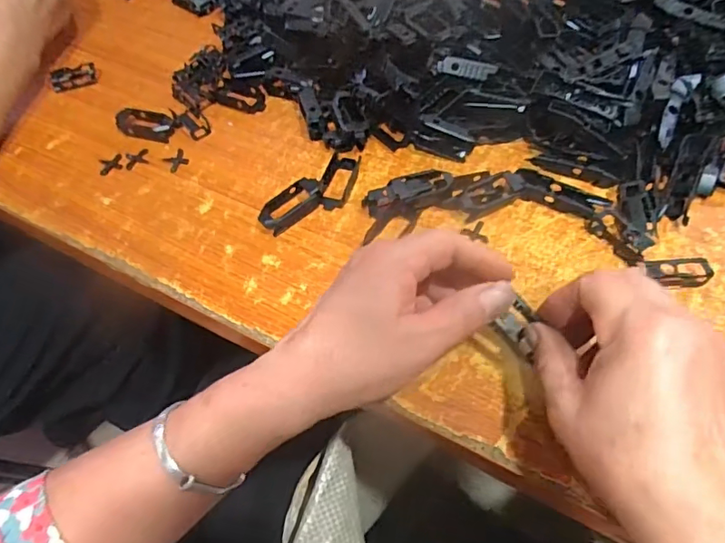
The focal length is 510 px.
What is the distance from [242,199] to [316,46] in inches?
6.58

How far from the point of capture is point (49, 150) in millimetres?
425

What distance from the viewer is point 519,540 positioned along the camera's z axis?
62.9 cm

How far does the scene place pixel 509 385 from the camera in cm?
29.6

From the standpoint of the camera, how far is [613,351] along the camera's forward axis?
0.22 meters

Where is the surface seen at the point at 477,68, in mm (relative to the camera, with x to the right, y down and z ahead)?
(87, -154, 396)

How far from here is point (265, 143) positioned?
0.42 m

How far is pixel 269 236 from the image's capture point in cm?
36.6

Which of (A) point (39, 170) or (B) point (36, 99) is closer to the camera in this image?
(A) point (39, 170)

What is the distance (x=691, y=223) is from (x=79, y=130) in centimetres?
48.7

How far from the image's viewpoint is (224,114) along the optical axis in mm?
445

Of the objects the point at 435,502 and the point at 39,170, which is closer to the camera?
the point at 39,170

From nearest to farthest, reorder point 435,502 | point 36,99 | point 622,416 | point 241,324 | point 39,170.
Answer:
point 622,416 → point 241,324 → point 39,170 → point 36,99 → point 435,502

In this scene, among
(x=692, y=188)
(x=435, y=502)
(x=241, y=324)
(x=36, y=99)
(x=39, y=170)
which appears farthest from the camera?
(x=435, y=502)

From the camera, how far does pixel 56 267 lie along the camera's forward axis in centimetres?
45.0

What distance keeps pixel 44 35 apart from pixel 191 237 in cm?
26.6

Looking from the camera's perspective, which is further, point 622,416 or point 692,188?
point 692,188

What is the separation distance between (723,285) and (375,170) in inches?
9.67

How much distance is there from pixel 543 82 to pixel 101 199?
0.35m

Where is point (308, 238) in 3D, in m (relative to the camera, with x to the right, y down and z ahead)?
(-0.039, -0.023, 0.364)

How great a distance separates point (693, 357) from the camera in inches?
8.22

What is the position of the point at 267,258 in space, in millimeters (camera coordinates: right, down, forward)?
(-67, -9, 355)

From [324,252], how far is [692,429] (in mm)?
231
